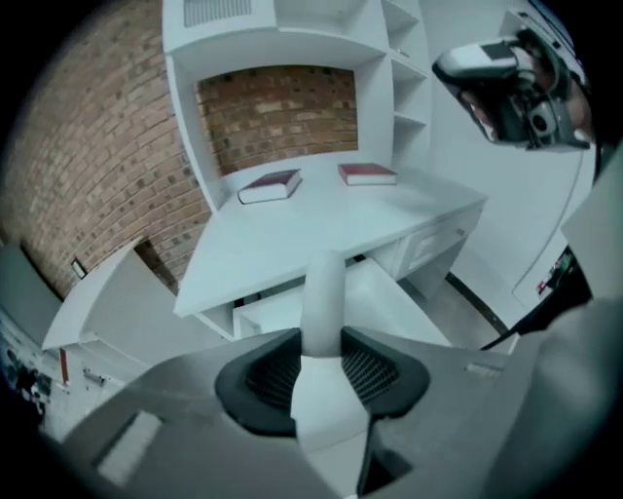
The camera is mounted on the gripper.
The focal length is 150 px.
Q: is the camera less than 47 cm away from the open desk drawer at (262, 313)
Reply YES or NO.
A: YES
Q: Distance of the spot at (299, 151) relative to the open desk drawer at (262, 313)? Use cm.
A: 70.2 cm
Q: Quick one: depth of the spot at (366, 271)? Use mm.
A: 328 mm
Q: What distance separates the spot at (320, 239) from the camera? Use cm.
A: 22.6 cm
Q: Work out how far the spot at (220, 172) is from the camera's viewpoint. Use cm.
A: 54.3 cm
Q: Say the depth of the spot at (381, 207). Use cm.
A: 29.5 cm
